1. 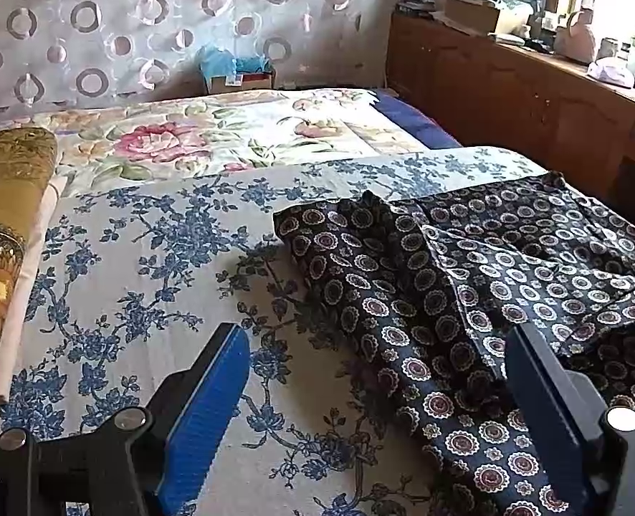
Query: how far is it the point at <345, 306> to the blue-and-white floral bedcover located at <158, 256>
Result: ~14.6 centimetres
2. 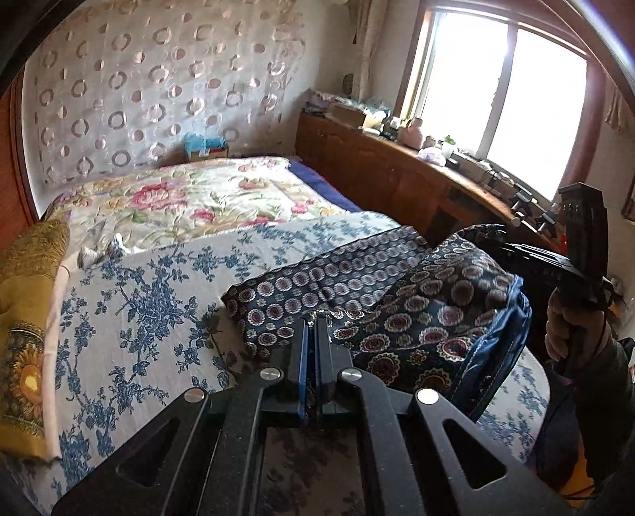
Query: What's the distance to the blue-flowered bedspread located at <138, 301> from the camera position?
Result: ~20.9 centimetres
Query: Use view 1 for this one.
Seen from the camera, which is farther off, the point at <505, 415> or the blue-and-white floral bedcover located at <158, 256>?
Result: The blue-and-white floral bedcover located at <158, 256>
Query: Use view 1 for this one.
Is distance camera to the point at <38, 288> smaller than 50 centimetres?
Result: Yes
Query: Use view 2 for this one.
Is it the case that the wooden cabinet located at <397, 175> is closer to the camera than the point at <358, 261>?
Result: No
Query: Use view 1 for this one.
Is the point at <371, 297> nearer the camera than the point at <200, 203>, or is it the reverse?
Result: The point at <371, 297>
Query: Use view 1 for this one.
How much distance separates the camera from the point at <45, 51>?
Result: ~148.2 centimetres
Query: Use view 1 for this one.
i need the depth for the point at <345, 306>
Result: ~25.1 centimetres
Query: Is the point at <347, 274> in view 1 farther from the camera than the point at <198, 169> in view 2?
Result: No
